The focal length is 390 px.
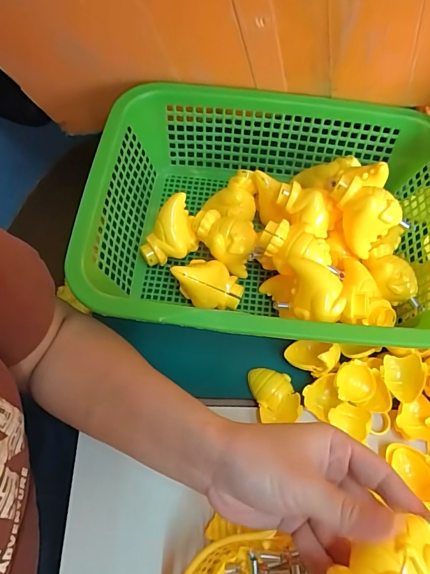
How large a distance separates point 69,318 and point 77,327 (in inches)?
0.50

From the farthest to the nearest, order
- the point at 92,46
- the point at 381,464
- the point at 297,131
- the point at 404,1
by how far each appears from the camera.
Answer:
the point at 297,131 > the point at 92,46 > the point at 404,1 > the point at 381,464

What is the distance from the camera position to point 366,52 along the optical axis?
1.198ft

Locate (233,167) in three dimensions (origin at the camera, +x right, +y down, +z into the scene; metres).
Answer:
(0.023, -0.143, 0.482)

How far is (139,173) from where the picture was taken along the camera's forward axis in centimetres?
44.4

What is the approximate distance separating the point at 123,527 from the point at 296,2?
52.8 cm

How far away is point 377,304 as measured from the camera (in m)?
0.345

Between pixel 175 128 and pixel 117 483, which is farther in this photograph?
pixel 175 128

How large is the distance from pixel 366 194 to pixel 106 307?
9.76 inches

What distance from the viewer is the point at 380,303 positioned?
34.8 cm

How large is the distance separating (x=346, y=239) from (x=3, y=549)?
0.377 meters

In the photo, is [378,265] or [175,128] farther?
[175,128]

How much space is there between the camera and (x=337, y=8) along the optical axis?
1.382 ft

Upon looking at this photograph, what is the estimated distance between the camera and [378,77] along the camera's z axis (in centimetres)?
38.9

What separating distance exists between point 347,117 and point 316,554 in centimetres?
39.9

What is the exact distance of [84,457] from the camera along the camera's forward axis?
361mm

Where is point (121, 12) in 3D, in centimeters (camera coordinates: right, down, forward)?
(-8.1, -24.0, 36.6)

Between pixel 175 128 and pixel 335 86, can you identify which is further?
pixel 175 128

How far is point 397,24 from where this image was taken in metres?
0.332

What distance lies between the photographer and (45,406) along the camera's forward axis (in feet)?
1.092

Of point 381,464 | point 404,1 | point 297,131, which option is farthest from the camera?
point 297,131

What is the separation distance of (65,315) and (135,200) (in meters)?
0.155

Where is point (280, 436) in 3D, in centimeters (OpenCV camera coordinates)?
(4.1, 9.2, 23.6)
